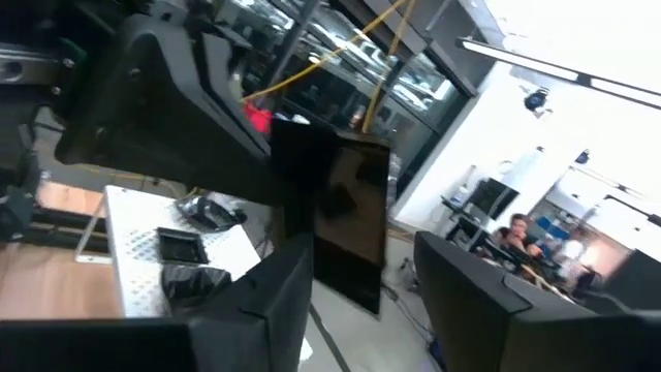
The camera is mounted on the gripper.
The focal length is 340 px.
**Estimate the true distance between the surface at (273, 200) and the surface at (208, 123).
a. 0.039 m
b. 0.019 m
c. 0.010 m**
a. 0.039 m

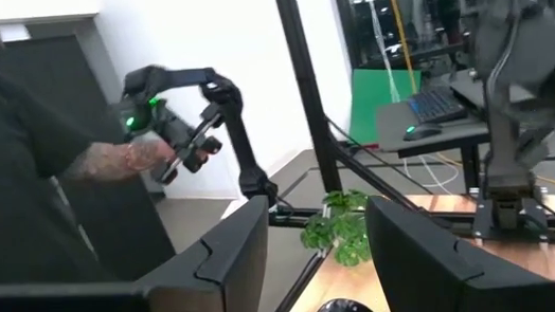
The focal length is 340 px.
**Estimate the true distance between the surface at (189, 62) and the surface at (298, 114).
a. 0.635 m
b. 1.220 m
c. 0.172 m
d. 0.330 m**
b. 1.220 m

